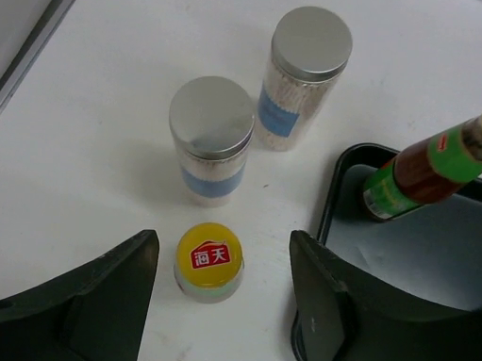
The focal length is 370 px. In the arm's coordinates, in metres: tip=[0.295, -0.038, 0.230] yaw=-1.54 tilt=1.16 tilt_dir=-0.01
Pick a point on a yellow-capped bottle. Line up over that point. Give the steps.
Yellow-capped bottle: pixel (437, 165)
Going straight down, the gripper lands at: (218, 252)
Error right in the picture ≈ 0.160 m
Error up in the picture ≈ 0.071 m
Picture right, in the arm's axes = (cos(yaw), sin(yaw)) = (cos(-1.54), sin(-1.54)) = (0.031, -1.000)
Picture up, in the arm's axes = (-sin(yaw), cos(yaw)) = (1.000, 0.031)
Move = error right × picture right + error up × picture up = 0.160 × (0.031, -1.000) + 0.071 × (1.000, 0.031) = (0.076, -0.158) m
New position = tip + move = (0.295, -0.038) + (0.076, -0.158) = (0.371, -0.196) m
Distance to move = √(0.076² + (-0.158)²) = 0.175 m
Lined up before the move (within 0.02 m)? 0.175 ≥ 0.02, so no
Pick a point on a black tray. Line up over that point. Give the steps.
Black tray: pixel (464, 252)
Going straight down, the gripper lands at: (218, 252)
Error right in the picture ≈ 0.269 m
Error up in the picture ≈ 0.027 m
Picture right, in the arm's axes = (cos(yaw), sin(yaw)) = (cos(-1.54), sin(-1.54)) = (0.031, -1.000)
Picture up, in the arm's axes = (-sin(yaw), cos(yaw)) = (1.000, 0.031)
Move = error right × picture right + error up × picture up = 0.269 × (0.031, -1.000) + 0.027 × (1.000, 0.031) = (0.035, -0.268) m
New position = tip + move = (0.295, -0.038) + (0.035, -0.268) = (0.330, -0.306) m
Distance to move = √(0.035² + (-0.268)²) = 0.270 m
Lined up before the move (within 0.02 m)? 0.270 ≥ 0.02, so no
